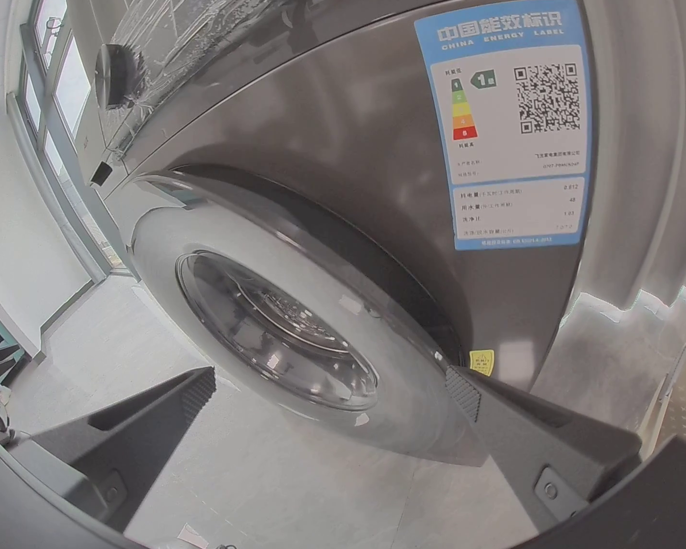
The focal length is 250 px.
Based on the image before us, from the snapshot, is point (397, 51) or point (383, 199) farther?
point (383, 199)

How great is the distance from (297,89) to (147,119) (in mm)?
142

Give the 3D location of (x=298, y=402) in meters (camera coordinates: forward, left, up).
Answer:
(0.412, 0.074, -0.223)

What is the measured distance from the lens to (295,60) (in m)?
0.088

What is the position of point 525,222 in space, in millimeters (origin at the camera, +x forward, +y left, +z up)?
(104, -88, 23)

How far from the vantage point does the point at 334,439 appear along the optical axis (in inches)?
24.20

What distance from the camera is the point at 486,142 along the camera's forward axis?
88mm

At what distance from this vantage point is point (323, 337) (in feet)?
1.548

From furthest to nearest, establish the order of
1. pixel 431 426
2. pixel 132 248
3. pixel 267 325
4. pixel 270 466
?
pixel 270 466
pixel 267 325
pixel 132 248
pixel 431 426

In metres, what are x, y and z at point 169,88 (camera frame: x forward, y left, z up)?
(0.113, 0.113, 0.119)

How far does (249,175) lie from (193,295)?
0.275m

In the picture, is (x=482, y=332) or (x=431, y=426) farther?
(x=431, y=426)

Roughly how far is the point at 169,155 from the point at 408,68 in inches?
7.41

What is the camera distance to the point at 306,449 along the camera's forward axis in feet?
1.996

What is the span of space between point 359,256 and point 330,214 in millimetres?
32

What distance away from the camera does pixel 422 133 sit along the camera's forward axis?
0.096 metres

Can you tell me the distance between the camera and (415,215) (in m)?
0.125

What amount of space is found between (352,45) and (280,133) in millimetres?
59

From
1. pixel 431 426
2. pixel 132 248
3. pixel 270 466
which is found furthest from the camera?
pixel 270 466

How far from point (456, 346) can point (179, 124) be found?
0.842 feet

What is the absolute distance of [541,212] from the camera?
0.097m

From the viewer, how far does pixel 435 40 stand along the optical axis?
0.067 meters

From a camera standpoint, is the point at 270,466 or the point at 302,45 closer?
the point at 302,45
